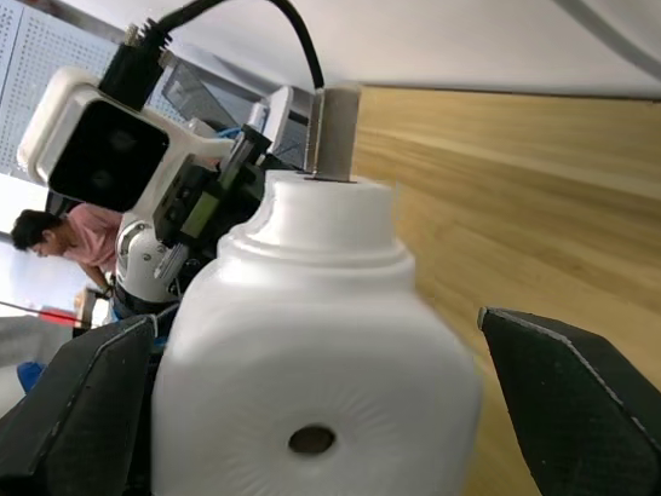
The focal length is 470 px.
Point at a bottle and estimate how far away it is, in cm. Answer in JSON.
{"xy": [318, 396], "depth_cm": 8.1}
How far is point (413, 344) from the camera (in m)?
0.080
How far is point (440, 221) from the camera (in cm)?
40.6
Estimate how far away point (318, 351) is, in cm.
7.8
